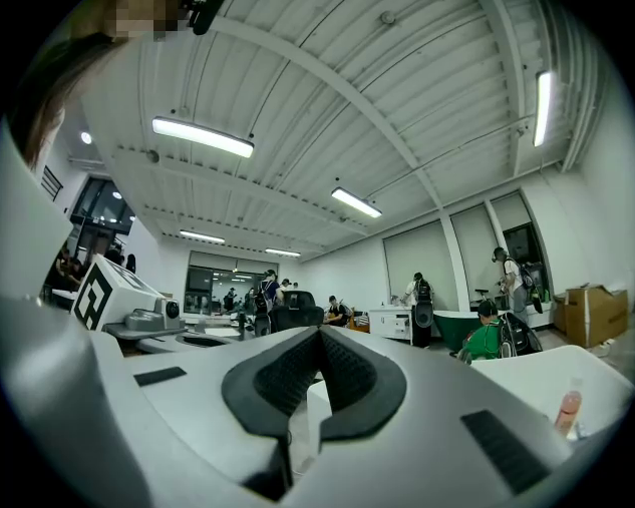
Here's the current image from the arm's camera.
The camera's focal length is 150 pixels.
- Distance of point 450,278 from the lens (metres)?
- 2.5 m
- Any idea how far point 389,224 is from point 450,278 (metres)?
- 1.9 m
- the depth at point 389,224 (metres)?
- 3.5 m
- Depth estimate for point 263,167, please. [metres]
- 2.1 m
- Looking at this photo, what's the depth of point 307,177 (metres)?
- 2.3 m
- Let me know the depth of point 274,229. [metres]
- 4.1 m
